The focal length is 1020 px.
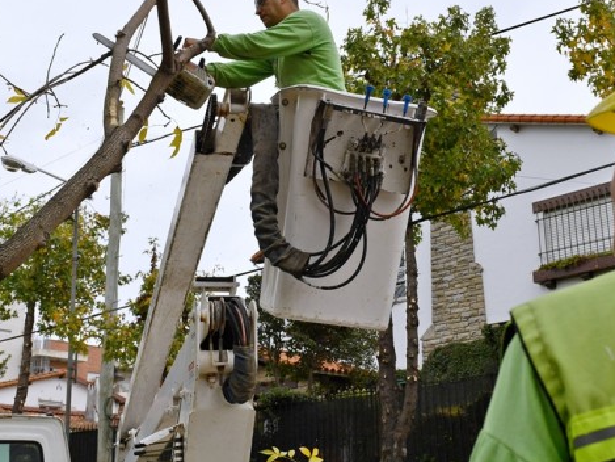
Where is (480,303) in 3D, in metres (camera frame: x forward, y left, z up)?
(20.79, -3.54, -1.49)

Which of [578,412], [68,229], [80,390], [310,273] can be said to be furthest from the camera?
[80,390]

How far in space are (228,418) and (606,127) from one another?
3484 mm

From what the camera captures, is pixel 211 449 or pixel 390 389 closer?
pixel 211 449

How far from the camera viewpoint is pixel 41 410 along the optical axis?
36.6 metres

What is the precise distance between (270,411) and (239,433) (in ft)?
38.4

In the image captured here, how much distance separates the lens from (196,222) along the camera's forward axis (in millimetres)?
5660

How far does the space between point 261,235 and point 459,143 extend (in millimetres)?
8014

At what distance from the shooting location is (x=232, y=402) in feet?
16.9

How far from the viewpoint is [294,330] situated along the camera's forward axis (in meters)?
20.7

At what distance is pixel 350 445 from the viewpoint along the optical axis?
15.4 meters

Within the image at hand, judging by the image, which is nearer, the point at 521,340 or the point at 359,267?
the point at 521,340

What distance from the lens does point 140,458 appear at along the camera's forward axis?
5.67 metres

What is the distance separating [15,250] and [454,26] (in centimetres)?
975

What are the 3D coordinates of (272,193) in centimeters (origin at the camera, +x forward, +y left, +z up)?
(507, 17, 18)

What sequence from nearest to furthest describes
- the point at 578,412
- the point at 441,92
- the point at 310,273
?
the point at 578,412, the point at 310,273, the point at 441,92

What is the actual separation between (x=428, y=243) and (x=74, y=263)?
7574mm

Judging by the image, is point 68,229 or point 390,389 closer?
point 390,389

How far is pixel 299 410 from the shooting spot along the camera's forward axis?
16339mm

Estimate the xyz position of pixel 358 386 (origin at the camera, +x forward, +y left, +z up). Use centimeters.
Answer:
(2144, -107, -325)

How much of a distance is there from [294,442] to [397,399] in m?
2.43

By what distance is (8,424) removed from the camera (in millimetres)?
8074

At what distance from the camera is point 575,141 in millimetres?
21115
